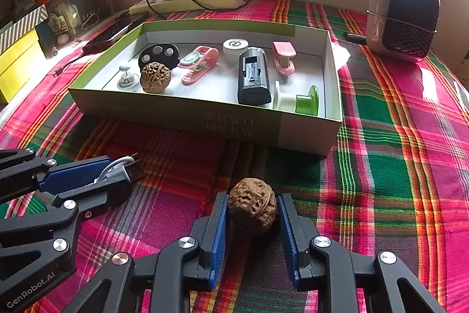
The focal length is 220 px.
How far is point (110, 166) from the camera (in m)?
0.129
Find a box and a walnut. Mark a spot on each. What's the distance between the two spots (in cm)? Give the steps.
Box: pixel (205, 107), depth ~ 13.7 cm
Walnut: pixel (251, 198), depth ~ 10.5 cm
Gap in the image plane ~ 5.8 cm
Depth gap = 13.7 - 10.5 = 3.2 cm
Straight-line distance = sqrt(gap in the image plane**2 + depth gap**2) = sqrt(5.8**2 + 3.2**2) = 6.6 cm
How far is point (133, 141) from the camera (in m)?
0.159
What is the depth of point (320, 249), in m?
0.074
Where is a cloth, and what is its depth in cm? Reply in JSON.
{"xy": [414, 178], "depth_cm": 13.6}
